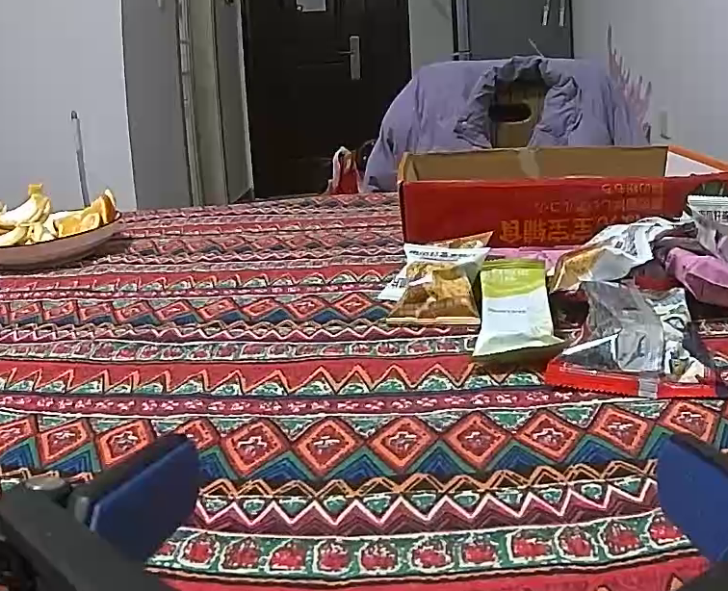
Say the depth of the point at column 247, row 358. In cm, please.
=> About 45 centimeters.
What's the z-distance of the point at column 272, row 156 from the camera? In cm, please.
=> About 510 centimeters.
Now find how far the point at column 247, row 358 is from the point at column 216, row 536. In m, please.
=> About 0.19 meters.
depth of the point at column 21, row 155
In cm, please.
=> About 293 centimeters.
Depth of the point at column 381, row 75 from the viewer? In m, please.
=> About 4.90 meters.
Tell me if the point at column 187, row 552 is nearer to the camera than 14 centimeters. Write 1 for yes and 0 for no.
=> 0
